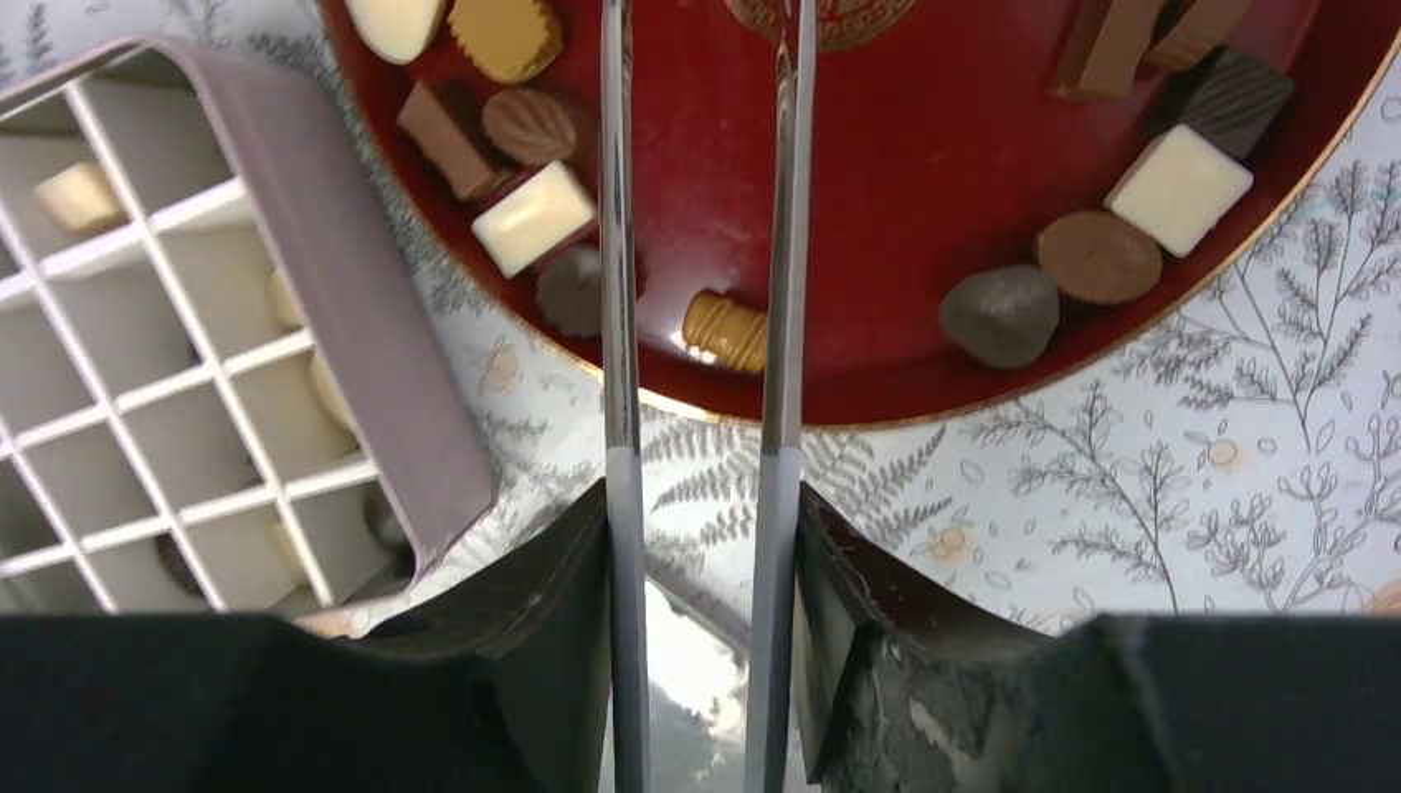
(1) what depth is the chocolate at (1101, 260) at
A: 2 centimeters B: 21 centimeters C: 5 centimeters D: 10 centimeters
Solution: B
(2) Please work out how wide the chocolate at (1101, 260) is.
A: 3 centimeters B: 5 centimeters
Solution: A
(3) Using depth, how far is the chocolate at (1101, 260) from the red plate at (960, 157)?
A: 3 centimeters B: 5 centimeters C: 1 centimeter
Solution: B
